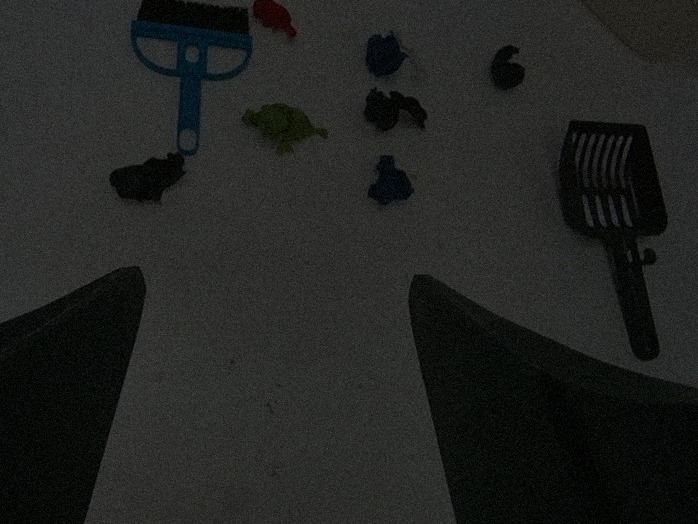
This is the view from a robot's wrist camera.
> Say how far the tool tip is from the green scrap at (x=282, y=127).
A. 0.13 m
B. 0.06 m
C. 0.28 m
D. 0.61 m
C
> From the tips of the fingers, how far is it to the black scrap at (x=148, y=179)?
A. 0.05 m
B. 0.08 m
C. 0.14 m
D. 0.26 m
D
